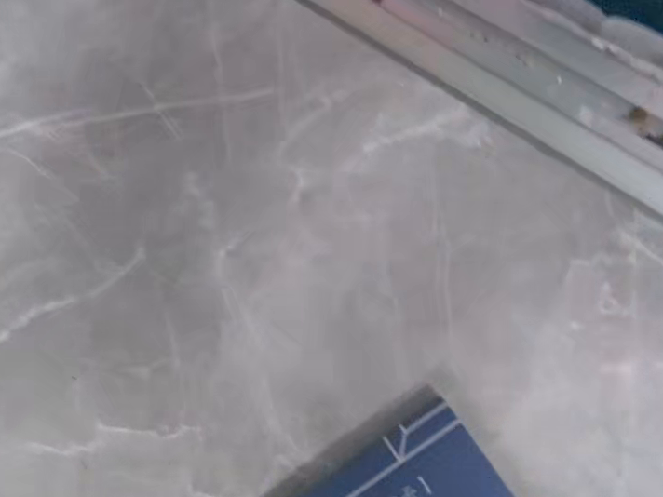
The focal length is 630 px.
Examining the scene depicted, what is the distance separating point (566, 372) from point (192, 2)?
16.5 centimetres

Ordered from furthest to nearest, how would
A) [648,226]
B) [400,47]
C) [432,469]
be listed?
[400,47], [648,226], [432,469]

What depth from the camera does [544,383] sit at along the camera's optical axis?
18.5cm

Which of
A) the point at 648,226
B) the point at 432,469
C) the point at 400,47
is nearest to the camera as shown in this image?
the point at 432,469

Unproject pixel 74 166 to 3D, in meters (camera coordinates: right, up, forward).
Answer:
(-0.092, 0.027, 0.219)

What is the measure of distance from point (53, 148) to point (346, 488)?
0.495 feet

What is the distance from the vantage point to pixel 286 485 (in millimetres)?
186

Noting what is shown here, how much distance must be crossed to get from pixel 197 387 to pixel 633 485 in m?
0.124

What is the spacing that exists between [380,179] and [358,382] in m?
0.059

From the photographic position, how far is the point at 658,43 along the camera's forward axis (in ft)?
0.698

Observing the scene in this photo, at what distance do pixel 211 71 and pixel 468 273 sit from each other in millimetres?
106

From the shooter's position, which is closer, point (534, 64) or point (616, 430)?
point (616, 430)

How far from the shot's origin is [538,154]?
0.202m

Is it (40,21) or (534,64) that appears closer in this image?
(534,64)

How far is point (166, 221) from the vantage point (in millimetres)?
210

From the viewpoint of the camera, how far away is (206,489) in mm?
188

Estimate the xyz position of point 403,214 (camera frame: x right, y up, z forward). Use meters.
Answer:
(0.020, 0.008, 0.202)

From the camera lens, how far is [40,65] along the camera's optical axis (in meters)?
0.230

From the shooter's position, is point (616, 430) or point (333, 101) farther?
point (333, 101)

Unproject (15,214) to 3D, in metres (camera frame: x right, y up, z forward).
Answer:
(-0.115, 0.012, 0.217)

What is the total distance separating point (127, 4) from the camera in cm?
23.1

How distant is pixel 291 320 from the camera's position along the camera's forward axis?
19.8 cm

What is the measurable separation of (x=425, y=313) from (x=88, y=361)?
110 millimetres
